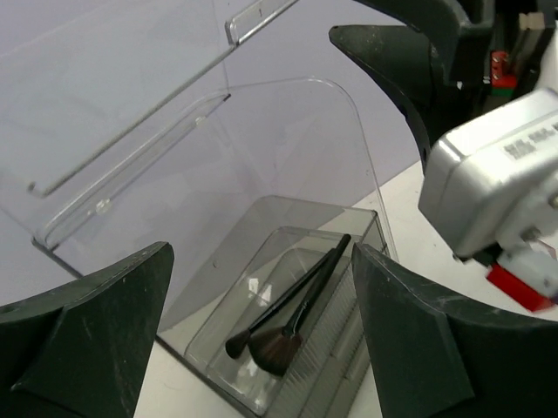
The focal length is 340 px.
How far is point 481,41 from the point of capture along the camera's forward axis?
0.379ft

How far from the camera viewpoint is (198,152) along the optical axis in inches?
15.40

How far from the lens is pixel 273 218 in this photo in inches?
19.47

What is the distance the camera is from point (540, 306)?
0.117 m

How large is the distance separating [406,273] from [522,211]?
0.038 m

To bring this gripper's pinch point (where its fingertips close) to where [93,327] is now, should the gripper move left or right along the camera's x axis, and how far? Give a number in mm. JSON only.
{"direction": "left", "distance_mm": 41}

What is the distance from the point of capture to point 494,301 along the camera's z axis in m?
0.416

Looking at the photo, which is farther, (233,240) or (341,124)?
(233,240)

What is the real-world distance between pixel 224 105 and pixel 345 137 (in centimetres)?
14.3

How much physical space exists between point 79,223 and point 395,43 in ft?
0.884

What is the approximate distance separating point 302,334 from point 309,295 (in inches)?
1.81

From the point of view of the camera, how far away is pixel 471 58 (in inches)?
4.76

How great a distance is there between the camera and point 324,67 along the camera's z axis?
50.7 cm

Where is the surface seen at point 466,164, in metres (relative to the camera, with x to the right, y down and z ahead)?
(0.057, -0.014, 0.100)

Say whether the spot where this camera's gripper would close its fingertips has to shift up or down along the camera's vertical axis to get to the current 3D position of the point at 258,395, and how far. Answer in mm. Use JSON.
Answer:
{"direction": "down", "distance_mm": 148}

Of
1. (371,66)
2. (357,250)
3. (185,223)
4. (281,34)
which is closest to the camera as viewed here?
(357,250)

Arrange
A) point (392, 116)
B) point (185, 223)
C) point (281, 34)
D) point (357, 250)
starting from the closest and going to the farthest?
point (357, 250) → point (185, 223) → point (281, 34) → point (392, 116)

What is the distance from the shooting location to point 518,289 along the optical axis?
11.8cm

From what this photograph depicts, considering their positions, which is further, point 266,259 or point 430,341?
point 266,259

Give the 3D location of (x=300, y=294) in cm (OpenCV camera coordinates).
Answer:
(3.2, 9.6, 39.9)

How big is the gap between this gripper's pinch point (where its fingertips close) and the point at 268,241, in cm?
35.5

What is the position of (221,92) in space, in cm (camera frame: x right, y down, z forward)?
(-5.8, -13.5, 38.6)

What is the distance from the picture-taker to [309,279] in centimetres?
41.0

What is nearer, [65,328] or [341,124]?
[65,328]

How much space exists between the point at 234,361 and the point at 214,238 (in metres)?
0.149

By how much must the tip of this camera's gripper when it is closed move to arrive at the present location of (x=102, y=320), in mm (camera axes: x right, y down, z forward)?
(-41, 13, -58)

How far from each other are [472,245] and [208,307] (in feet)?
1.243
